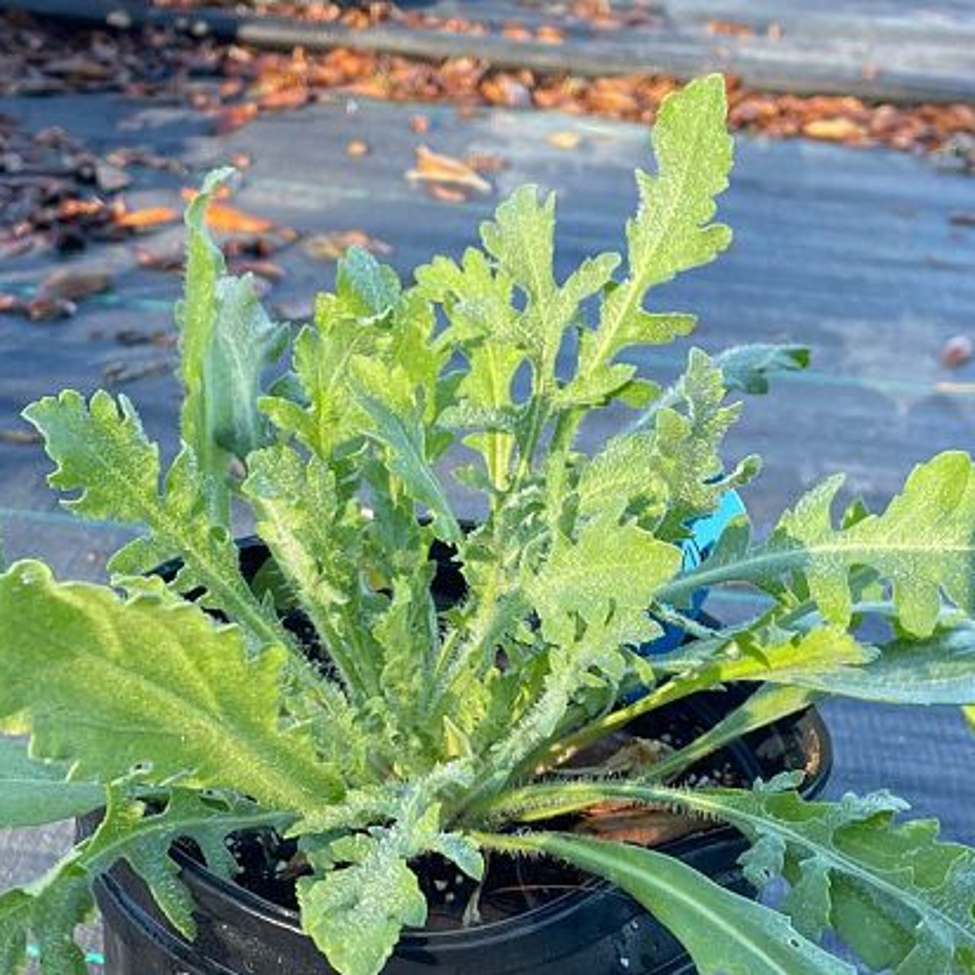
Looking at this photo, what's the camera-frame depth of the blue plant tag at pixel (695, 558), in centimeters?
75.9 centimeters or so.
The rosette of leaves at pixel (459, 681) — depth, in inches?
Estimated at 26.2 inches.
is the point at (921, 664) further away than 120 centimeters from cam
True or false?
False.
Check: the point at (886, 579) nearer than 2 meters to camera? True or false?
True.
